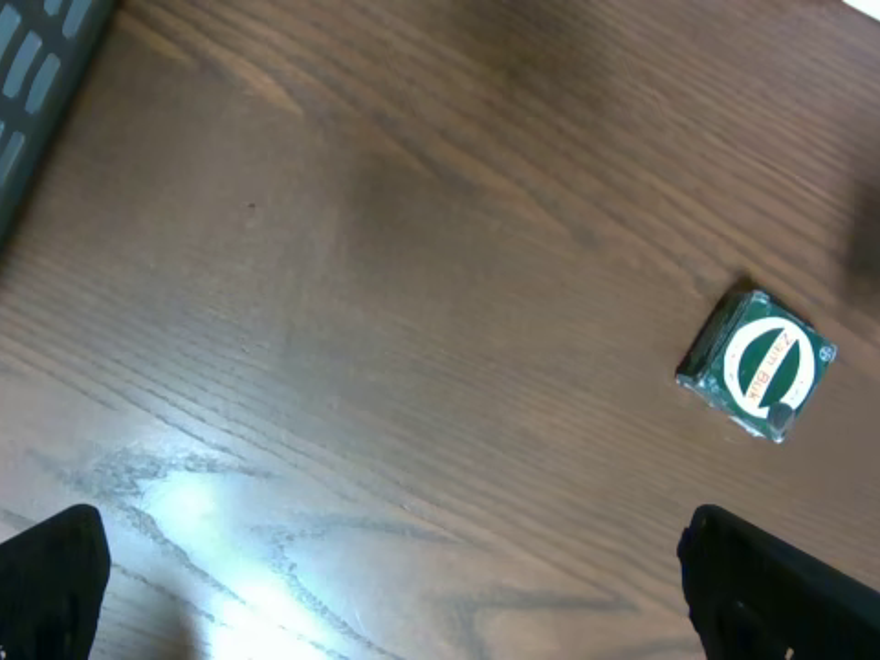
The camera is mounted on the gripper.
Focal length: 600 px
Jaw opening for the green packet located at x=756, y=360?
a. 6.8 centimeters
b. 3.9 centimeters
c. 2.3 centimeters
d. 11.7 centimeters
a
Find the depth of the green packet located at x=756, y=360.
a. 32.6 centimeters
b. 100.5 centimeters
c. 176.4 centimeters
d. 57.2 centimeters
a
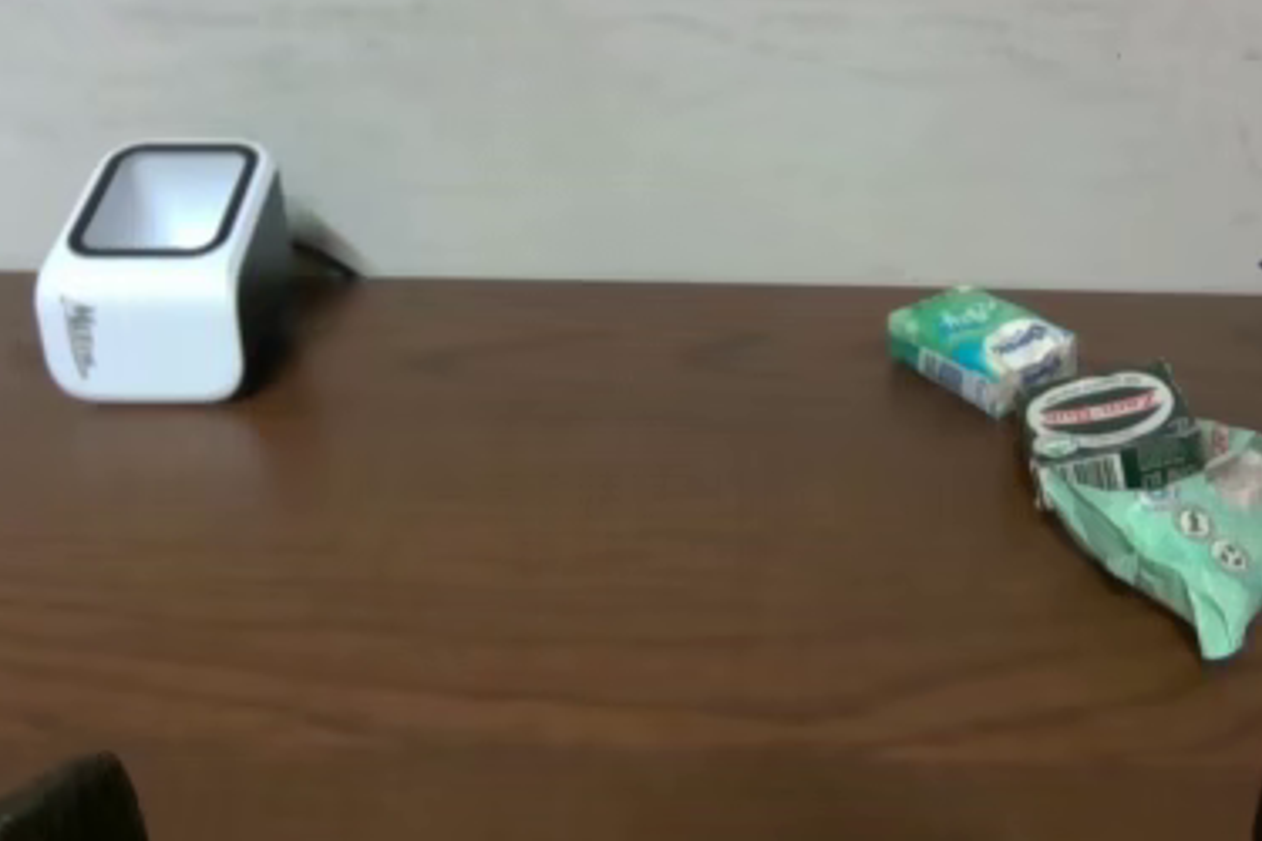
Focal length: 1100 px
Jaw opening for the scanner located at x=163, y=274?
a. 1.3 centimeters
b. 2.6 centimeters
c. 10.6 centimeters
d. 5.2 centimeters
c
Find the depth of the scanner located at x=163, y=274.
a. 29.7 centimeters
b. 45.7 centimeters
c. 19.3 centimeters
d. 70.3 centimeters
b
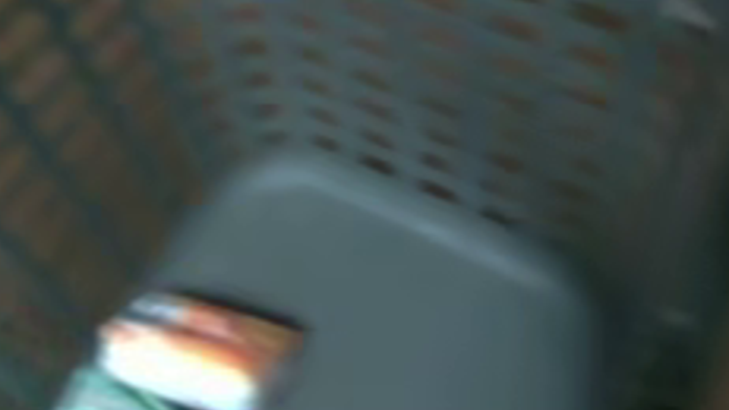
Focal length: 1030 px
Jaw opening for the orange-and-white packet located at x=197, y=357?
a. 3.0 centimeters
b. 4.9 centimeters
b
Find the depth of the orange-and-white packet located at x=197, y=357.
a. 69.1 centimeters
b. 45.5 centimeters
b
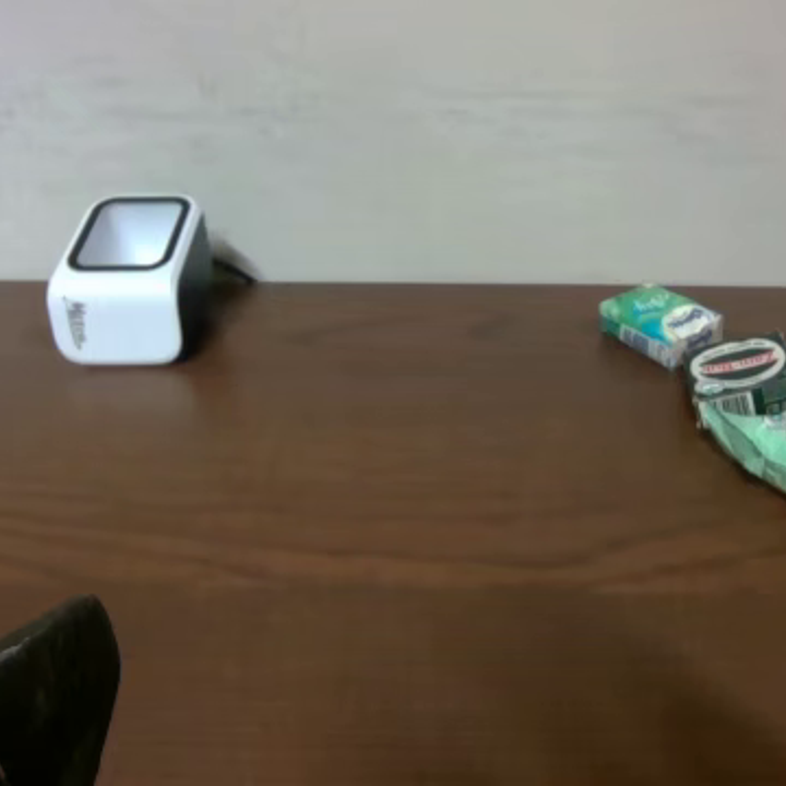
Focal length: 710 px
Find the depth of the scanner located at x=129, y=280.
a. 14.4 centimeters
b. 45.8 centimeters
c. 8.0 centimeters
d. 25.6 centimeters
b
